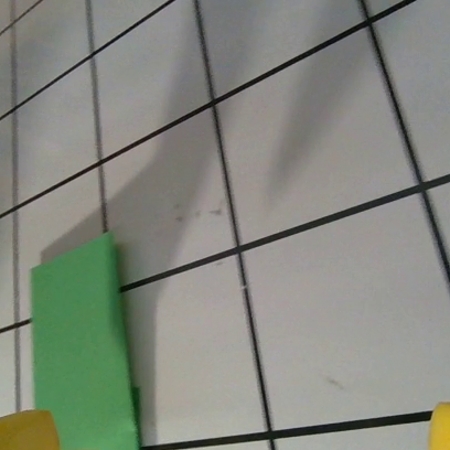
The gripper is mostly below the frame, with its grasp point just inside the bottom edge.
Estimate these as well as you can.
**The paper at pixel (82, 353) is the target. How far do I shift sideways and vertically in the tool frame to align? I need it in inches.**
Go 4.1 in to the left and 4.3 in down.

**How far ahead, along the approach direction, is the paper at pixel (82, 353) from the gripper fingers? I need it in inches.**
About 6.7 in, forward only.

